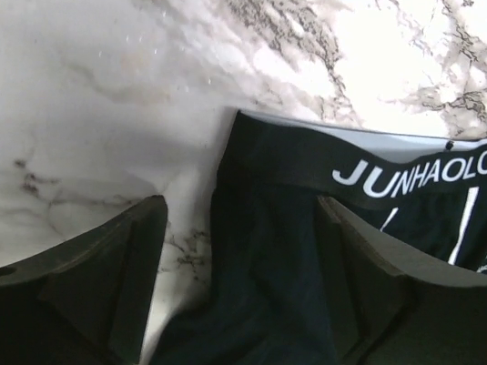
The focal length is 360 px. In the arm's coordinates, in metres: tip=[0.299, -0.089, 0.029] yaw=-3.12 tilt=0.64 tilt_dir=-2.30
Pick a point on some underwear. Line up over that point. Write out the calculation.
Underwear: pixel (263, 323)
Where the gripper would land: (226, 191)
Gap right in the image ≈ 0.021 m
Gap up in the image ≈ -0.095 m
Image right, in the arm's axes = (cos(yaw), sin(yaw)) = (cos(-3.12), sin(-3.12)) = (-1.000, -0.022)
Image up, in the arm's axes = (-sin(yaw), cos(yaw)) = (0.022, -1.000)
Move = gap right × image right + gap up × image up = 0.021 × (-1.000, -0.022) + (-0.095) × (0.022, -1.000) = (-0.023, 0.095) m
Target = tip + move = (0.299, -0.089) + (-0.023, 0.095) = (0.276, 0.006) m
Length of the move = √((-0.023)² + 0.095²) = 0.098 m
Already lined up (within 0.02 m)? 0.098 ≥ 0.02, so no
